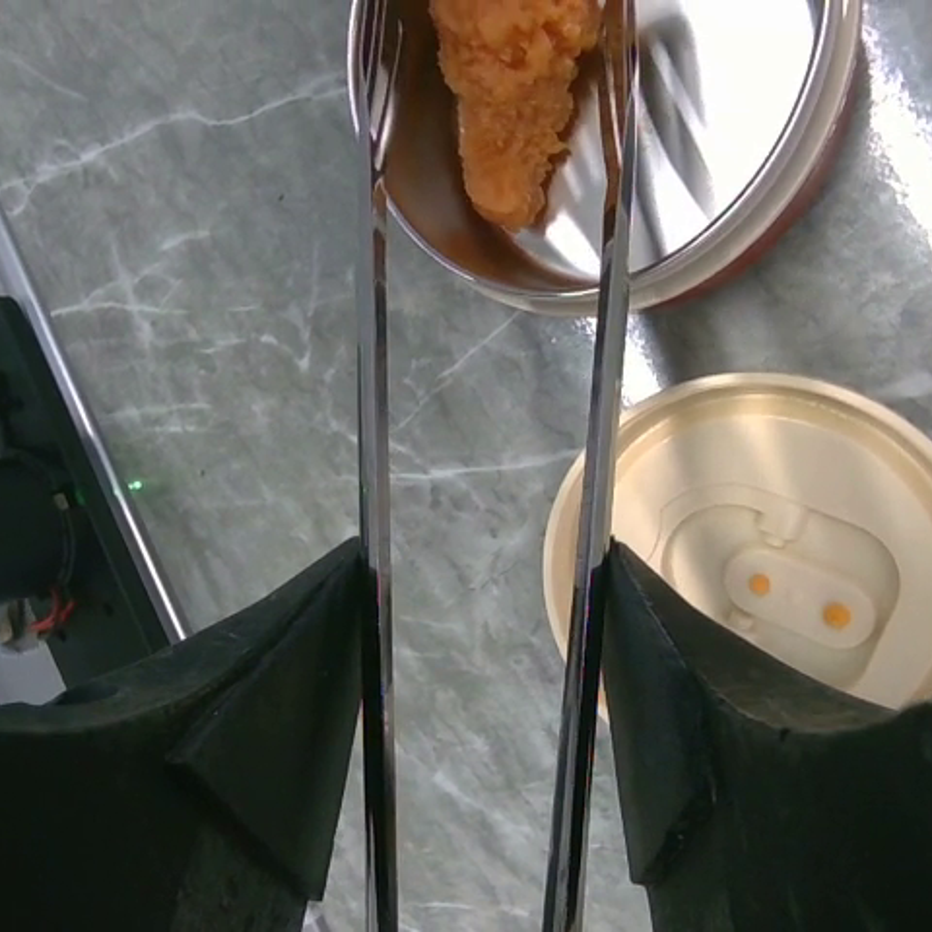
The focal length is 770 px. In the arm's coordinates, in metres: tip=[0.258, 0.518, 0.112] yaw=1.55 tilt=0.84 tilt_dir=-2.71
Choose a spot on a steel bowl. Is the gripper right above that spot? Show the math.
Steel bowl: at (750, 82)
Spot straight below the gripper: (621, 490)
Gap right in the picture ~ 0.035 m
Gap up in the picture ~ 0.105 m
Picture right, in the arm's axes = (cos(yaw), sin(yaw)) = (cos(1.55), sin(1.55)) = (0.021, 1.000)
Picture up, in the arm's axes = (-sin(yaw), cos(yaw)) = (-1.000, 0.021)
Move = gap right * picture right + gap up * picture up = 0.035 * (0.021, 1.000) + 0.105 * (-1.000, 0.021) = (-0.104, 0.037) m
Target = tip + move = (0.258, 0.518) + (-0.104, 0.037) = (0.154, 0.555) m
Length of the move = sqrt((-0.104)**2 + 0.037**2) = 0.110 m
Lined up (within 0.02 m)? 0.110 >= 0.02, so no
